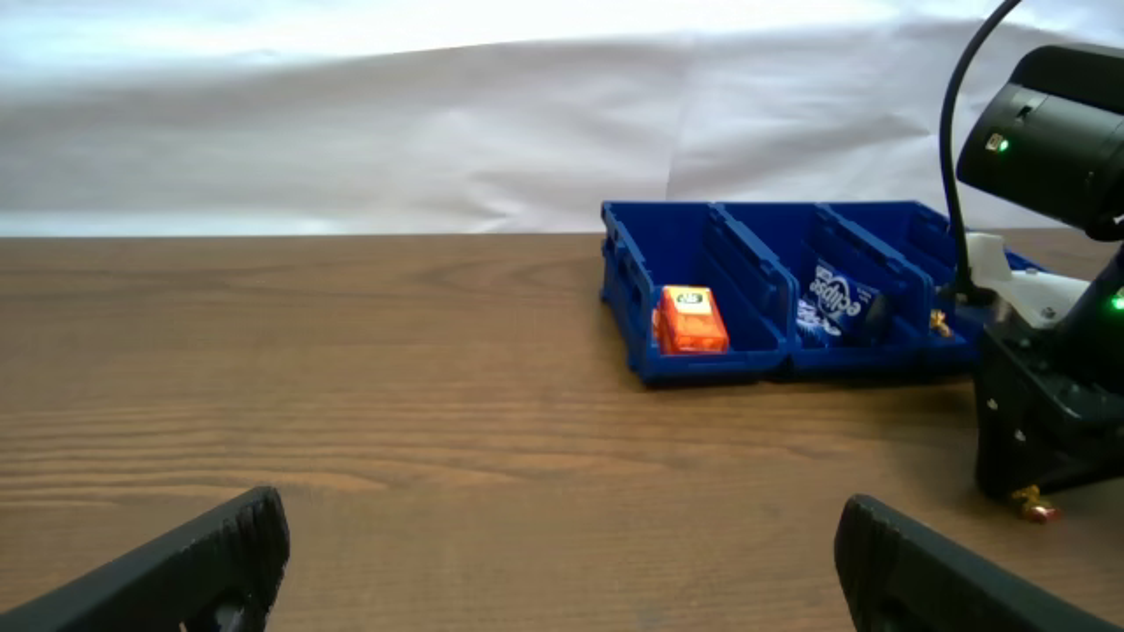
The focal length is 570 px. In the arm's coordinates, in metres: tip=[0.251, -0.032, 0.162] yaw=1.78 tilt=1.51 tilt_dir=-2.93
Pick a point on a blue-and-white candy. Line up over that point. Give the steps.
Blue-and-white candy: at (842, 301)
Where the gripper would land: below the picture
Error right in the picture: about 0.215 m
Error up in the picture: about 0.343 m
Picture right, in the arm's axes = (cos(yaw), sin(yaw)) = (cos(1.78), sin(1.78)) = (-0.208, 0.978)
Picture up, in the arm's axes = (-sin(yaw), cos(yaw)) = (-0.978, -0.208)
Move = error right * picture right + error up * picture up = 0.215 * (-0.208, 0.978) + 0.343 * (-0.978, -0.208) = (-0.380, 0.139) m
New position = tip + move = (0.251, -0.032) + (-0.380, 0.139) = (-0.129, 0.107) m
Distance to move = sqrt((-0.380)^2 + 0.139^2) = 0.405 m
Lined up to begin with (within 0.02 m)? 0.405 >= 0.02, so no
